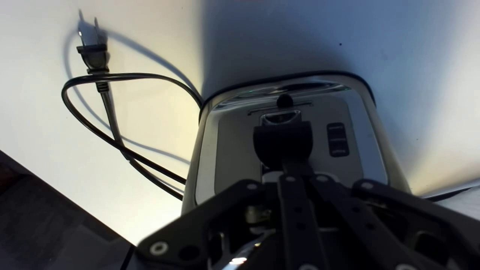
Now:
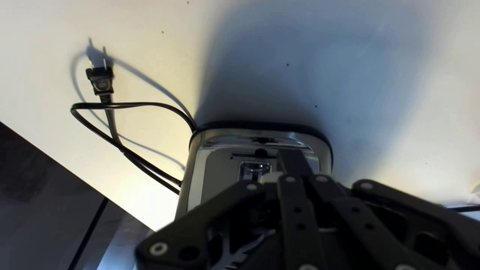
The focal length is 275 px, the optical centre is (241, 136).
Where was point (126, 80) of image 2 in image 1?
[122, 55]
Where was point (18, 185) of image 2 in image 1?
[32, 252]
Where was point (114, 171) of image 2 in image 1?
[122, 192]
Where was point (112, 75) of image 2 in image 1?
[107, 53]
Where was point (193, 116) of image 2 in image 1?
[199, 90]
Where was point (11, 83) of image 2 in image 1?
[6, 91]
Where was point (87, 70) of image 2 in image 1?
[79, 47]
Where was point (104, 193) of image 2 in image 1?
[115, 227]
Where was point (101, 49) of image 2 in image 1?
[92, 22]
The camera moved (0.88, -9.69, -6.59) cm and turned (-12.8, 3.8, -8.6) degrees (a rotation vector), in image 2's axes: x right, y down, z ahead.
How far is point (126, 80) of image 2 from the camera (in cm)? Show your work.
Same point in image 1: (122, 55)
Lens distortion: small
Without the rotation = (122, 55) rotated by (12.8, -3.8, 8.6) degrees = (106, -43)
Parallax in y = -43 - 80 = -123 px
Pixels from centre = -43 - 136 = -179 px
Depth = (focal length * move down - pixels from centre * move ahead) / parallax = (275 * (-9.69) - (-179) * (-6.59)) / (-123) = (-2664.75 - 1179.61) / (-123) = -3844.36 / (-123) = 31.3 cm
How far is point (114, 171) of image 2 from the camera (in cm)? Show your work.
Same point in image 1: (122, 192)
Lens distortion: small
Without the rotation = (122, 192) rotated by (12.8, -3.8, 8.6) degrees = (99, 111)
Parallax in y = 111 - 171 = -60 px
Pixels from centre = 111 - 136 = -25 px
Depth = (focal length * move down - pixels from centre * move ahead) / parallax = (275 * (-9.69) - (-25) * (-6.59)) / (-60) = (-2664.75 - 164.75) / (-60) = -2829.5 / (-60) = 47.2 cm
